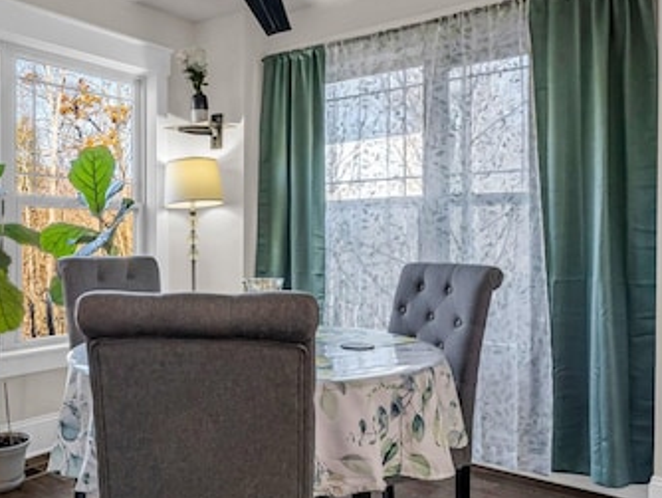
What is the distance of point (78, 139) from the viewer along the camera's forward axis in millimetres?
3690

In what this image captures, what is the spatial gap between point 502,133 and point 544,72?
35 centimetres

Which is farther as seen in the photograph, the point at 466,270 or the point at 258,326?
the point at 466,270

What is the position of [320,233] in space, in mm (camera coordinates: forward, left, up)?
(3922, 85, 100)

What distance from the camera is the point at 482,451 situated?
135 inches

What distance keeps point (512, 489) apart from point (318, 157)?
2.09 meters

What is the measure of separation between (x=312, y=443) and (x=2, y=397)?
2654 mm

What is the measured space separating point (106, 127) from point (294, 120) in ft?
3.95

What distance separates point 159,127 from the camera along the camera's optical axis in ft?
13.5

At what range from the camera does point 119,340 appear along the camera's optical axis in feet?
3.91

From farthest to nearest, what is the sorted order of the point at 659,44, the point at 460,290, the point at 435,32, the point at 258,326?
the point at 435,32, the point at 659,44, the point at 460,290, the point at 258,326

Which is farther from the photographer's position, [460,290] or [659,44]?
[659,44]

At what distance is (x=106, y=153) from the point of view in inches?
129

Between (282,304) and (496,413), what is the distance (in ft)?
8.33

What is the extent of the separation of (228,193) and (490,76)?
1776 mm

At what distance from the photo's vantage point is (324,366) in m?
1.79

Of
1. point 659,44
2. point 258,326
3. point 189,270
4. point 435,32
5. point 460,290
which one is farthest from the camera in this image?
point 189,270

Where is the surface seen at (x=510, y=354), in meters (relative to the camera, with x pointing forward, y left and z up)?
(3.36, -0.88, -0.53)

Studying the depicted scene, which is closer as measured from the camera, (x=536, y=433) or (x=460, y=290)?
(x=460, y=290)

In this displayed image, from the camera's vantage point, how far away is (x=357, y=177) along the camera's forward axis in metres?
3.84

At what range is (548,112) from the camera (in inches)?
127

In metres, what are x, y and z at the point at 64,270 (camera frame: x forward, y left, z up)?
(2.50, 1.11, -0.09)

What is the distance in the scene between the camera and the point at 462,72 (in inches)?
139
